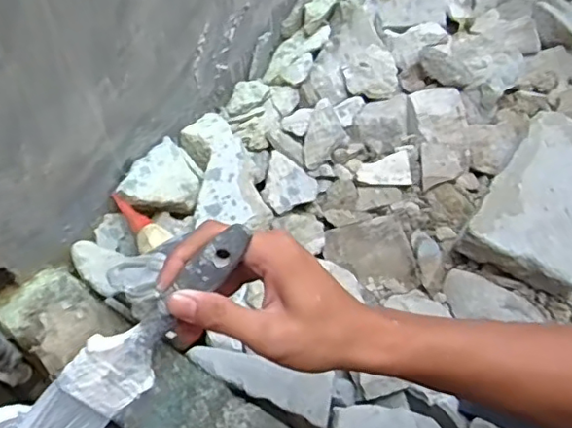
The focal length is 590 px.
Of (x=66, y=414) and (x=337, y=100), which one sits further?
(x=337, y=100)

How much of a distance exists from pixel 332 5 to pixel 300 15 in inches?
2.56

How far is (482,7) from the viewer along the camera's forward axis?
1.119 metres

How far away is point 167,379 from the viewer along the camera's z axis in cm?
71.0

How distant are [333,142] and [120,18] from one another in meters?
0.347

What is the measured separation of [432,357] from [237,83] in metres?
0.658

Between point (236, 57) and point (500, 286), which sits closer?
point (500, 286)

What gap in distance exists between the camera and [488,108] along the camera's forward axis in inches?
37.81

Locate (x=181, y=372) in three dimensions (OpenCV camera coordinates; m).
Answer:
(-0.126, 0.191, 0.715)

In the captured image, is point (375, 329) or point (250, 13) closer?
point (375, 329)

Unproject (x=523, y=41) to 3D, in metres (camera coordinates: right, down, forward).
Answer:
(0.414, -0.301, 1.034)

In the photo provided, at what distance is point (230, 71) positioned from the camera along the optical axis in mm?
936

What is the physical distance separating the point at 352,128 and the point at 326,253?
8.41 inches

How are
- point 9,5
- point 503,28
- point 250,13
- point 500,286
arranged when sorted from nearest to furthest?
point 9,5 < point 500,286 < point 250,13 < point 503,28

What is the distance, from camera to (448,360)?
40.7 cm

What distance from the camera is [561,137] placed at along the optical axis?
830mm

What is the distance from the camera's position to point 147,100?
2.594 ft

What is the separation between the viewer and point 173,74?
813mm

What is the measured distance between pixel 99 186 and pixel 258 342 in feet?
1.651

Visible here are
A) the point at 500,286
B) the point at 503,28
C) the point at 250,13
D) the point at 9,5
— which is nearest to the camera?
the point at 9,5

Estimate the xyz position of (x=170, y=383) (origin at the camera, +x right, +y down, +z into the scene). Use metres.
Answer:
(-0.138, 0.203, 0.709)

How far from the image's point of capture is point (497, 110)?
0.970m

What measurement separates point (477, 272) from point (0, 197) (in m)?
0.614
